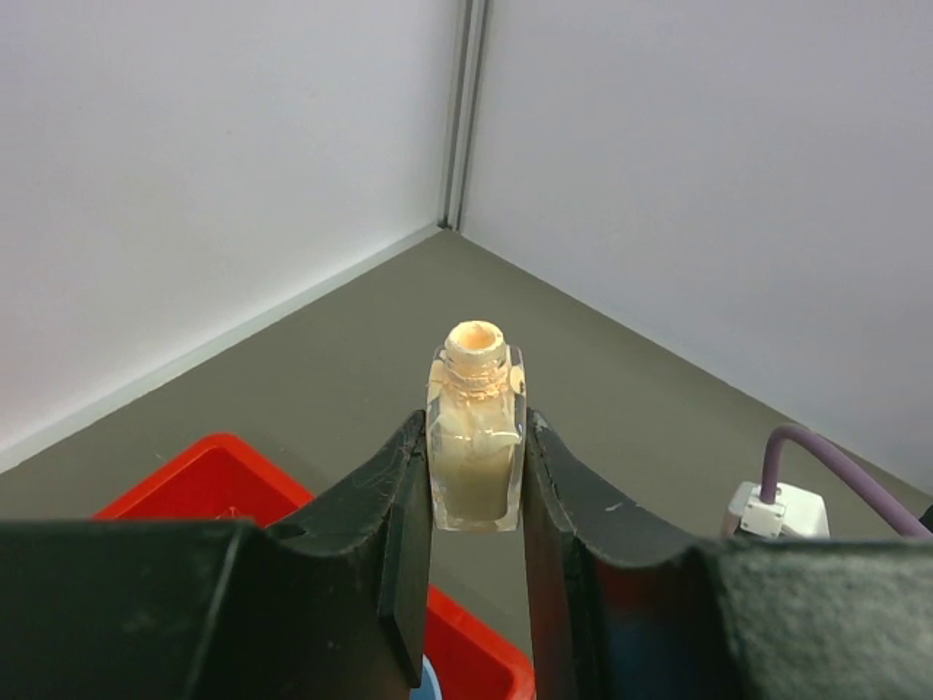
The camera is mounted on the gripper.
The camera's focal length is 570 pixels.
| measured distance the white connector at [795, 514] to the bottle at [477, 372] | 266 mm |
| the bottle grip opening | 20 mm |
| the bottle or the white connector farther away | the white connector |
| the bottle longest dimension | 47 mm |
